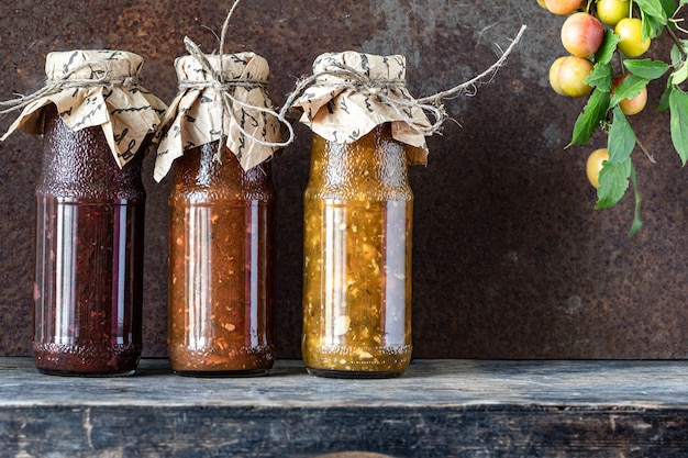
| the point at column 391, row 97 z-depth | 32.6 in. |
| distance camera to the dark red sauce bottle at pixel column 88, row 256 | 32.5 in. |
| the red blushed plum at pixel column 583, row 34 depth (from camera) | 33.7 in. |
